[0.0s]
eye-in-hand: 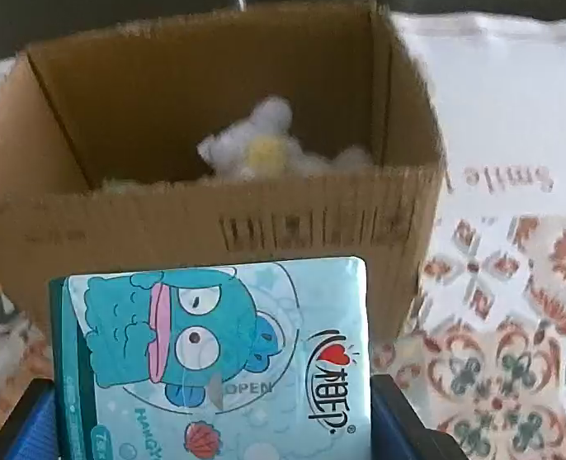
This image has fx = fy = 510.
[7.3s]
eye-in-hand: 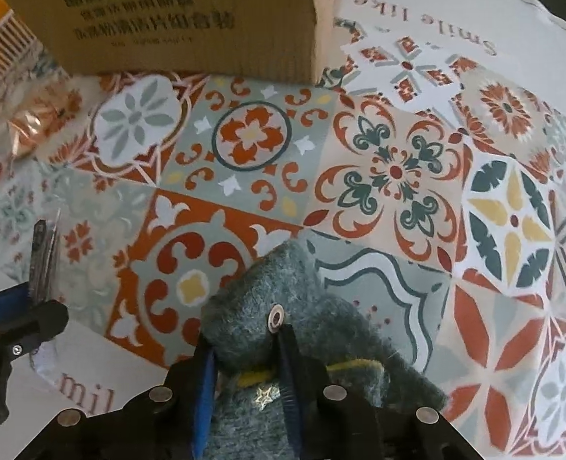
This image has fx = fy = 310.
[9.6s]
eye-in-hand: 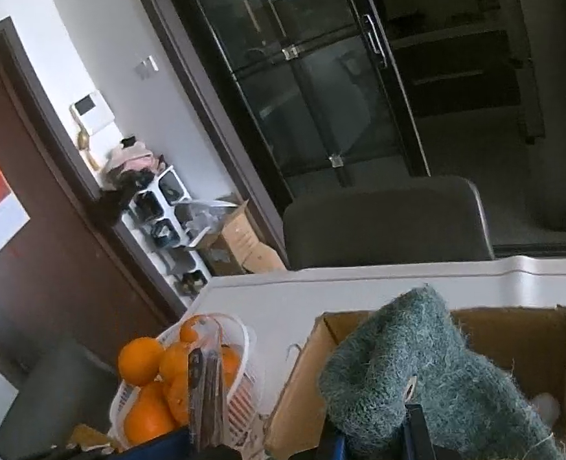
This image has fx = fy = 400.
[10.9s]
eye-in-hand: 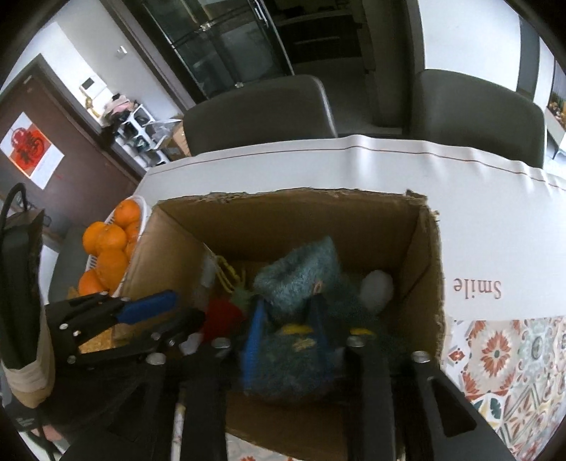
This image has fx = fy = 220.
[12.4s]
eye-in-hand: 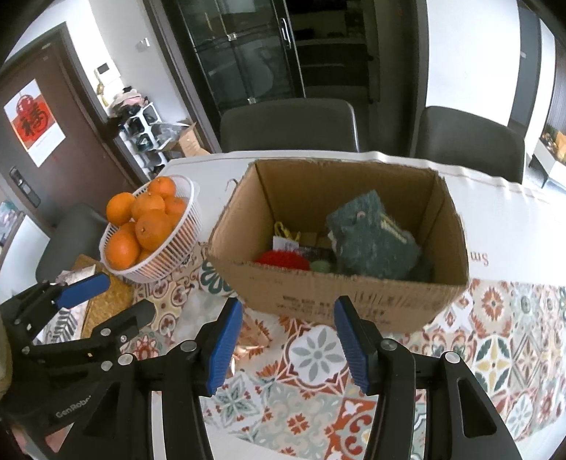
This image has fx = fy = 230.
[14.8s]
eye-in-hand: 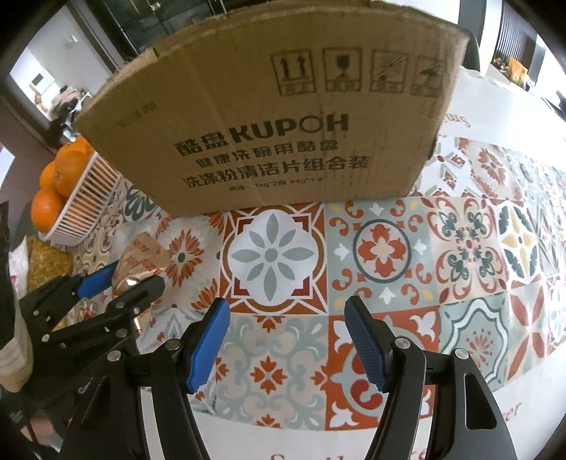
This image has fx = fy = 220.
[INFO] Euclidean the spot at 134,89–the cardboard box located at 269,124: 3 inches.
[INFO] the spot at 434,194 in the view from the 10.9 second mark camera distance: 10 inches.
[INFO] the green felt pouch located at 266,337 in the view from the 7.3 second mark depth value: 4 inches.
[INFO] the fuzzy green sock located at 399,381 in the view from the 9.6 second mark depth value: 4 inches.
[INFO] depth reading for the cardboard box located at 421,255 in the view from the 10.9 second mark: 5 inches.
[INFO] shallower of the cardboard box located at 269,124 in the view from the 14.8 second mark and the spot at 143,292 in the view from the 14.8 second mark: The cardboard box located at 269,124 in the view from the 14.8 second mark.
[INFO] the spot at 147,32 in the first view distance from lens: 11 inches.
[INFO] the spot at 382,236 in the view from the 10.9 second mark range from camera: 6 inches.
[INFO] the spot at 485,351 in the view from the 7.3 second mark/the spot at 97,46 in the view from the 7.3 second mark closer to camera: The spot at 485,351 in the view from the 7.3 second mark.
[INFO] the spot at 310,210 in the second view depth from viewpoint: 7 inches.
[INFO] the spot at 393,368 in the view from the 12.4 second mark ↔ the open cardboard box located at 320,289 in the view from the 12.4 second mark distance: 5 inches.
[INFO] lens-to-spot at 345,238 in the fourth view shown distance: 7 inches.
